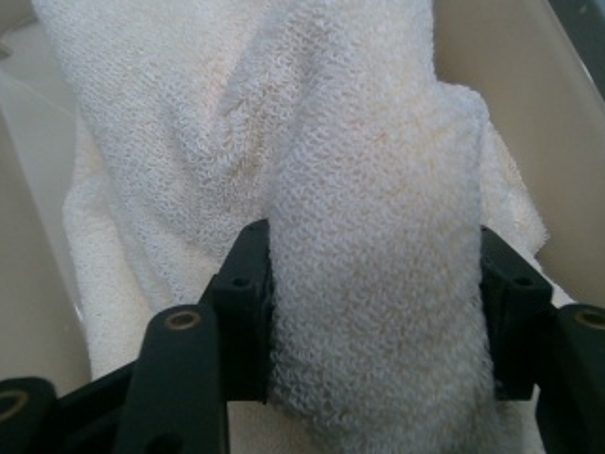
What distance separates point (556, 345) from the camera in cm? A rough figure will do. 7 centimetres.
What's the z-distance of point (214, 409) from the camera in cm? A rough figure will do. 5 centimetres.
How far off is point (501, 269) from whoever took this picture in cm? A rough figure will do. 8 centimetres.
